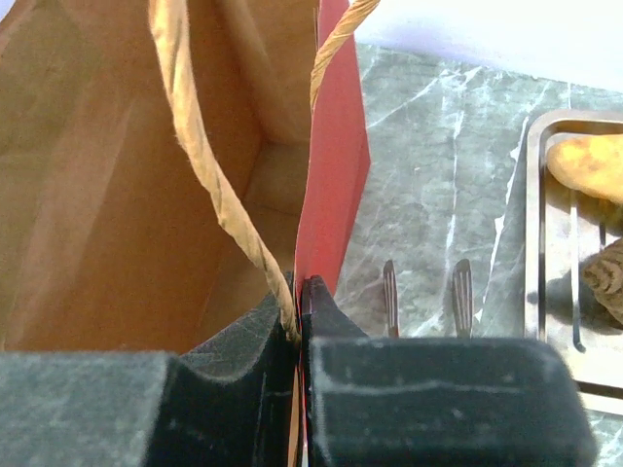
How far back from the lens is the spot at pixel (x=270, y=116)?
14.1 in
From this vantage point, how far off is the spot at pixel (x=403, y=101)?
16.6 in
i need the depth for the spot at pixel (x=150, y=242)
10.0 in
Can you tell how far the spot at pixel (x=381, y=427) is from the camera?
1.2 in
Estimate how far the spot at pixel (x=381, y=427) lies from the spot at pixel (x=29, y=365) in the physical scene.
1.1 in
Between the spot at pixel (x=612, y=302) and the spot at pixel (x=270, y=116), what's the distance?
11.7 in
